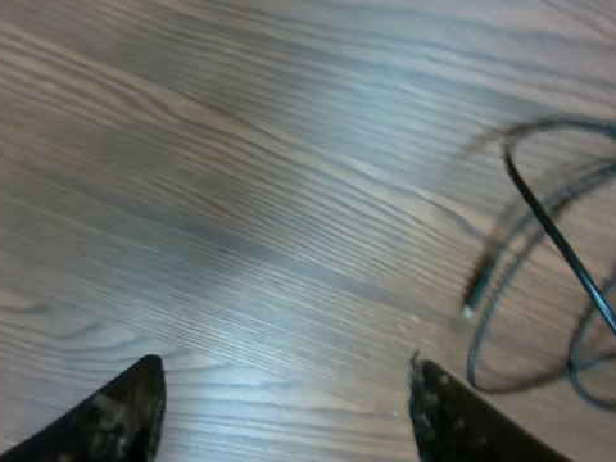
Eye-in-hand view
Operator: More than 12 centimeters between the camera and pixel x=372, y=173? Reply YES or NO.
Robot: YES
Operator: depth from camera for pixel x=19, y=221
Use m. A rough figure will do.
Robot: Roughly 0.25 meters from the viewpoint.
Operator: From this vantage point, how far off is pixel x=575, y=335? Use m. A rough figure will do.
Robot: Estimated at 0.31 meters.
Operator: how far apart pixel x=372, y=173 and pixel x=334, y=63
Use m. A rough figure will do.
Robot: About 0.07 meters, straight-line.
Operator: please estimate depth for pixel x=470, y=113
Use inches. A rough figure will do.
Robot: The camera is 10 inches from pixel x=470, y=113.
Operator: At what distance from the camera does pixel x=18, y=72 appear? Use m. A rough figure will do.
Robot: Somewhere near 0.23 meters.
